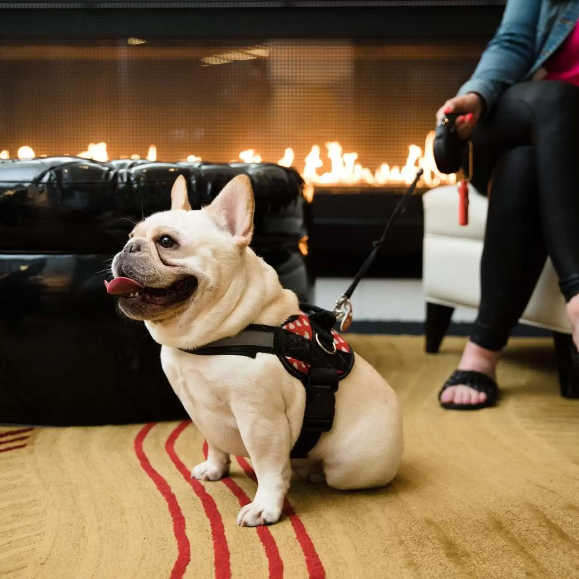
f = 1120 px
[INFO] bigger one among the red tassel keychain located at x=464, y=191 and the harness buckle located at x=320, y=399: the red tassel keychain
[INFO] distance the harness buckle located at x=320, y=399 to the red tassel keychain located at x=464, y=191: 0.7 m
[INFO] proximity winner the red tassel keychain located at x=464, y=191 vs the harness buckle located at x=320, y=399: the harness buckle
